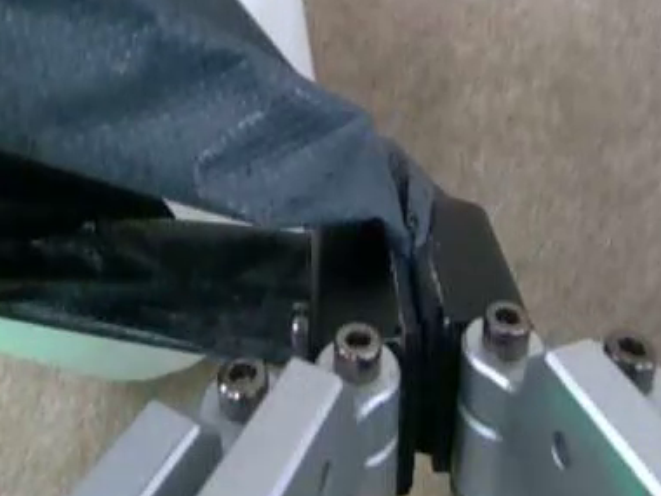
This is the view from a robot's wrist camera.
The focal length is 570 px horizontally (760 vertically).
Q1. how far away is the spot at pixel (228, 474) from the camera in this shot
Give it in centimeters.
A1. 6.8 cm

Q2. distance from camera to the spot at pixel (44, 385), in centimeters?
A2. 33.2 cm

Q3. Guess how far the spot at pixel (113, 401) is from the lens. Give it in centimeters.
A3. 32.3 cm

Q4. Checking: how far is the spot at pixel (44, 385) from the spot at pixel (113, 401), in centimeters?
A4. 4.6 cm

